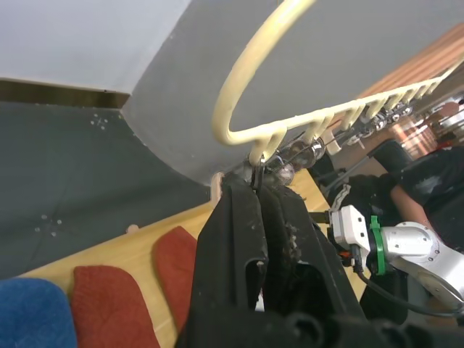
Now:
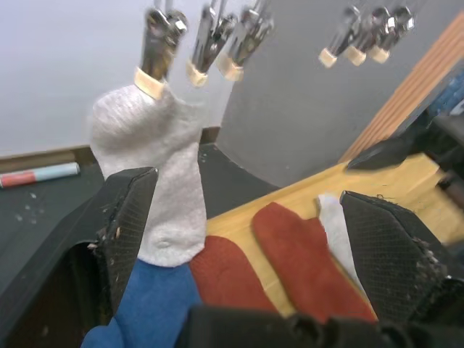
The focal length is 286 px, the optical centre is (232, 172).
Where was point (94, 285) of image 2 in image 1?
on the gripper
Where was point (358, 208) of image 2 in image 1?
on the gripper
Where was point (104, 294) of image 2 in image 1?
on the gripper
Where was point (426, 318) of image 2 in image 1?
on the gripper
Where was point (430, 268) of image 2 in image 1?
on the gripper
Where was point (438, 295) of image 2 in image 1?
on the gripper
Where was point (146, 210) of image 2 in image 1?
on the gripper
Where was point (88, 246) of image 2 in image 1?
on the gripper
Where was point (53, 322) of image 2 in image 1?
on the gripper
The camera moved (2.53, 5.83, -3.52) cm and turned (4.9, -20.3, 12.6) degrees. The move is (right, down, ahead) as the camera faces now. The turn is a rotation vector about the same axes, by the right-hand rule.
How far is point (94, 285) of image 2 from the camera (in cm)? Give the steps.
Same point in image 1: it moves with the camera, so can't triangulate
Depth: about 6.6 cm
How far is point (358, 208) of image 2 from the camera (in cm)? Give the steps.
Same point in image 1: it moves with the camera, so can't triangulate
Depth: about 9.8 cm
